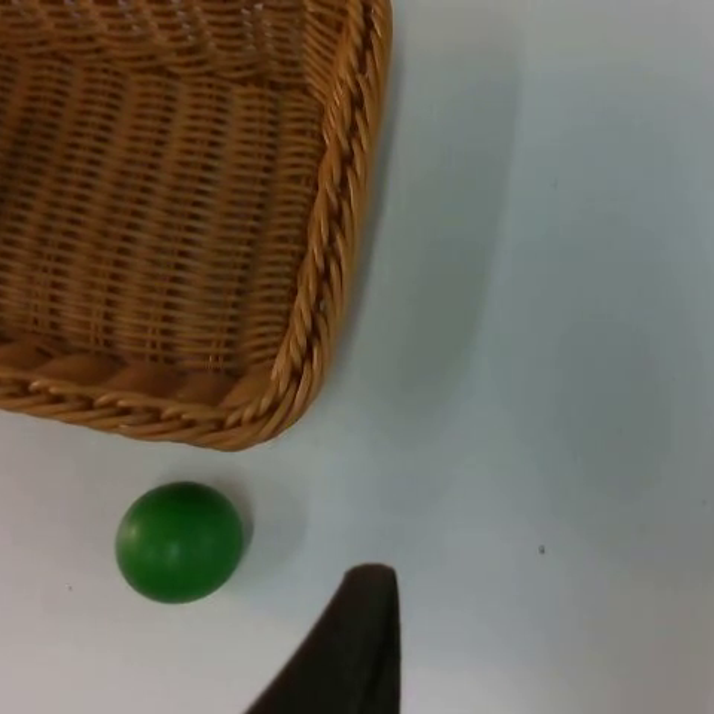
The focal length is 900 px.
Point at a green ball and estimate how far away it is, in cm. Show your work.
Location: (180, 536)
Edge pixels: (116, 542), (243, 542)
Apparent size = 243 - 116 = 127 px
Real size ≈ 4.4 cm
Distance from the camera = focal length * real size / apparent size = 900 * 4.4 / 127 = 31.2 cm
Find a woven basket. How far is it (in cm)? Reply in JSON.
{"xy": [177, 148], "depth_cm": 37.9}
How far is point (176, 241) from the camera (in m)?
0.369
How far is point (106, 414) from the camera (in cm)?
30.4
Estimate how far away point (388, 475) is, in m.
0.355
